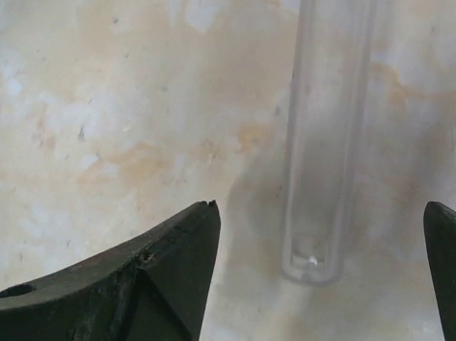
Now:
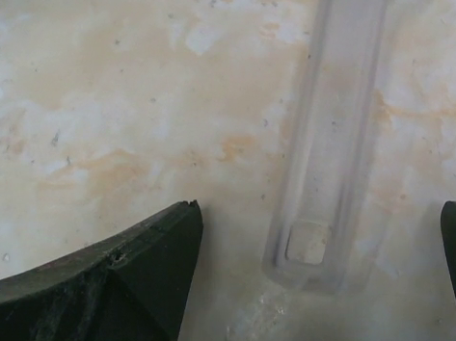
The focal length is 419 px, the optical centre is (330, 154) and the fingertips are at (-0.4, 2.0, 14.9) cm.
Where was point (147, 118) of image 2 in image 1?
[161, 109]
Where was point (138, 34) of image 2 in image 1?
[134, 8]
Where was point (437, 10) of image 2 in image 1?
out of view
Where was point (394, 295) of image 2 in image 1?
[404, 276]
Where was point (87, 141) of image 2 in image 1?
[110, 135]
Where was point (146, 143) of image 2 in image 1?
[165, 135]
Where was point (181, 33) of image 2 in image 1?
[179, 5]
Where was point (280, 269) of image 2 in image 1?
[287, 266]
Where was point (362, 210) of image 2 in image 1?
[375, 199]
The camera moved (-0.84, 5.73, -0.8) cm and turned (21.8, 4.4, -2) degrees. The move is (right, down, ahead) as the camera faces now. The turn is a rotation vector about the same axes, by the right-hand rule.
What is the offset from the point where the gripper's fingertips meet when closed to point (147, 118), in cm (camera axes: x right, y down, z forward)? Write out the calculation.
Same point in image 1: (161, 109)
Lens distortion: small
Without the rotation = (161, 109) rotated by (-21.8, -4.4, 2) degrees = (115, 266)
Disparity in y = 266 − 118 = 148 px
Pixels from centre = 266 − 154 = 112 px
Depth = (focal length × move down − pixels from centre × move ahead) / disparity = (419 × 5.73 − 112 × (-0.8)) / 148 = (2400.87 − (-89.6)) / 148 = 2490.47 / 148 = 16.8 cm
Right of the camera = (x − centre x) × depth / focal length = (147 − 330) × 16.8 / 419 = -7.3 cm
Down from the camera = (y − centre y) × depth / focal length = (118 − 154) × 16.8 / 419 = -1.4 cm
From the fingertips = (right, down, depth) − fingertips = (-7.3, -1.4, 16.8) − (-0.4, 2.0, 14.9) = (-6.9, -3.4, 1.9) cm
Between the fingers? no
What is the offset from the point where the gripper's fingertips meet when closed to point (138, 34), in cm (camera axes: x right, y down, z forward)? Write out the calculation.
Same point in image 1: (134, 8)
Lens distortion: small
Without the rotation = (134, 8) rotated by (-21.8, -4.4, 2) degrees = (109, 164)
Disparity in y = 164 − 34 = 130 px
Pixels from centre = 164 − 154 = 10 px
Depth = (focal length × move down − pixels from centre × move ahead) / disparity = (419 × 5.73 − 10 × (-0.8)) / 130 = (2400.87 − (-8)) / 130 = 2408.87 / 130 = 18.5 cm
Right of the camera ≈ -8.6 cm
Down from the camera ≈ -5.4 cm
From the fingertips = (right, down, depth) − fingertips = (-8.6, -5.4, 18.5) − (-0.4, 2.0, 14.9) = (-8.2, -7.4, 3.6) cm
Between the fingers? no
